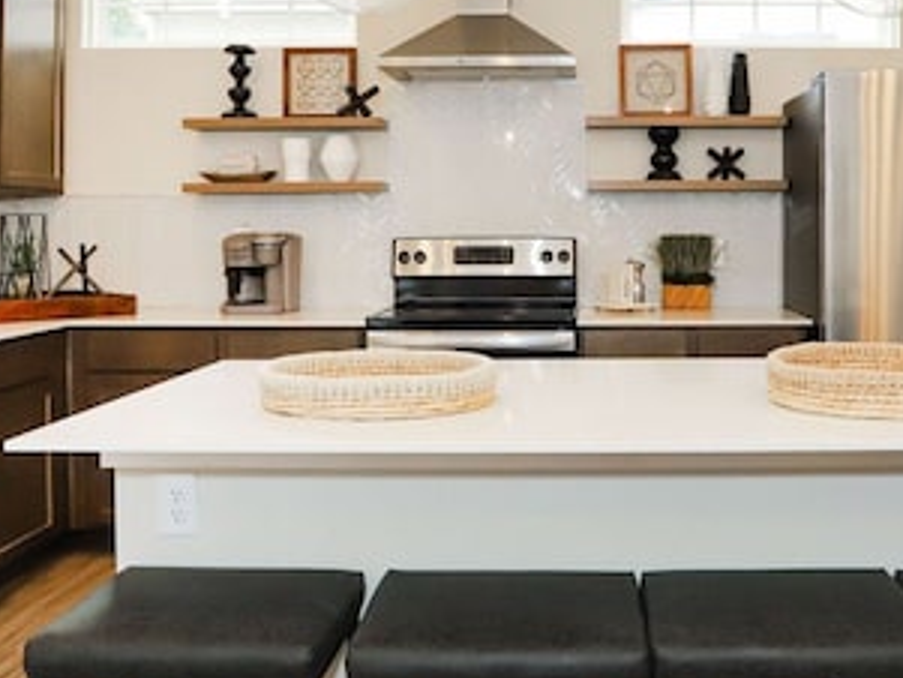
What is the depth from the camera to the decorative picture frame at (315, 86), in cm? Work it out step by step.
Opposite edges: (282, 81), (357, 81)
Actual span parallel to the image plane ~ 31.7 cm
Span in pixels = 357 - 282 = 75 px
Focal length ~ 1140 px
Distance from the camera = focal length * actual span / span in pixels = 1140 * 31.7 / 75 = 481.8 cm
